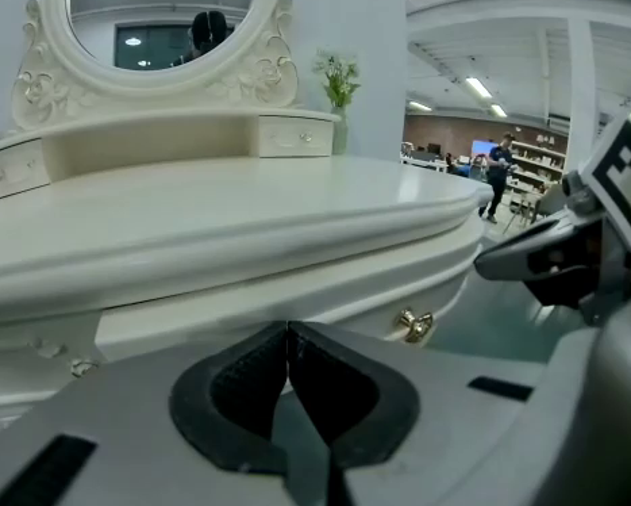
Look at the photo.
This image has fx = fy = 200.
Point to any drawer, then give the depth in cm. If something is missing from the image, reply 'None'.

(x=200, y=315), 9.0 cm

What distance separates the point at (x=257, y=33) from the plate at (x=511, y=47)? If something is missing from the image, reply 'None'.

None

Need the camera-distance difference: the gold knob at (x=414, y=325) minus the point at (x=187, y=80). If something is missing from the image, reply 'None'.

-9.5 cm.

